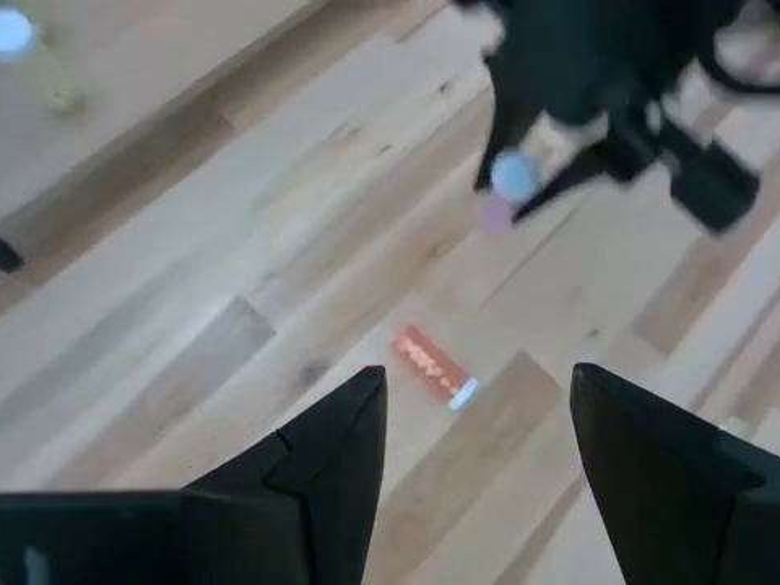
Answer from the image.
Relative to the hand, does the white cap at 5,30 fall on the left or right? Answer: Left
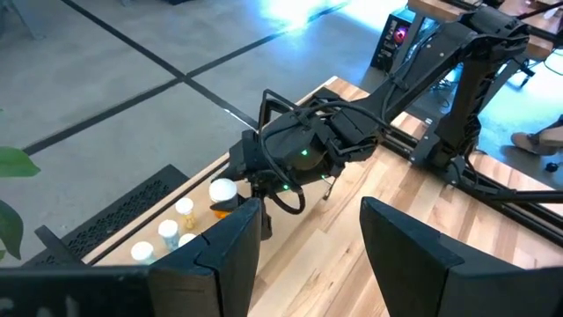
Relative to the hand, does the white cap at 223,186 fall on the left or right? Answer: Left
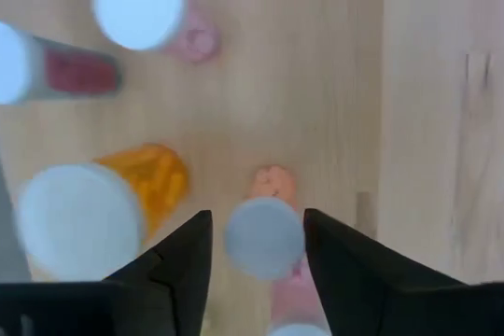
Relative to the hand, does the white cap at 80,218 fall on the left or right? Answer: Left
